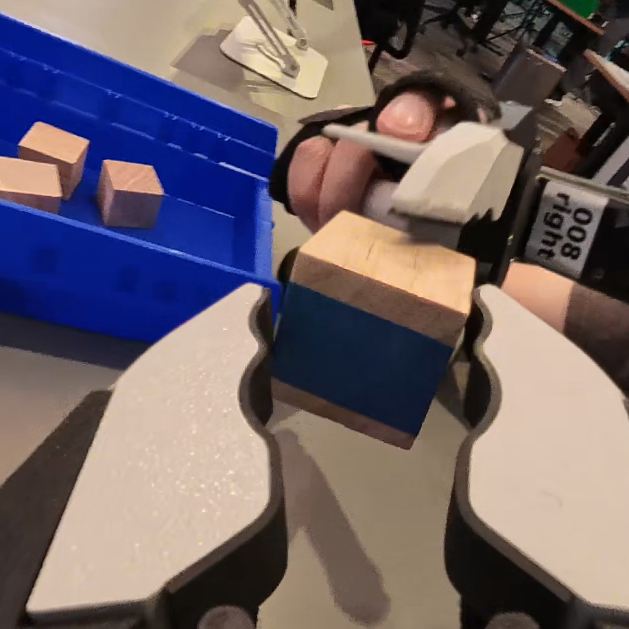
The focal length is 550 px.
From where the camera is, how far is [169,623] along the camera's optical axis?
65 millimetres

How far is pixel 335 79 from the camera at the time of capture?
1048mm

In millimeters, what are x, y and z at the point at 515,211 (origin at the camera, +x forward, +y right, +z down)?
(214, 83, -41)

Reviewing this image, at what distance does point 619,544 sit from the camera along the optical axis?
6.4 centimetres

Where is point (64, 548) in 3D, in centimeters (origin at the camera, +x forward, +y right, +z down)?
(7.0, -2.9, 2.8)

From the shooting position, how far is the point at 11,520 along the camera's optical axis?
7.5 centimetres

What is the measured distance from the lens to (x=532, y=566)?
6.3cm

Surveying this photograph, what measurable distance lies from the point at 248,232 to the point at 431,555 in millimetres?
309

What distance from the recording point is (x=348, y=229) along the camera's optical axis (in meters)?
0.134

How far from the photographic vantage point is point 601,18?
4.060 m

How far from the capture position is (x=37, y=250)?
347 mm

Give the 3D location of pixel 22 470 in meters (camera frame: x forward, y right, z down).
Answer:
(0.082, -0.040, 0.022)

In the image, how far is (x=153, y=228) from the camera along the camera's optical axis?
504 millimetres
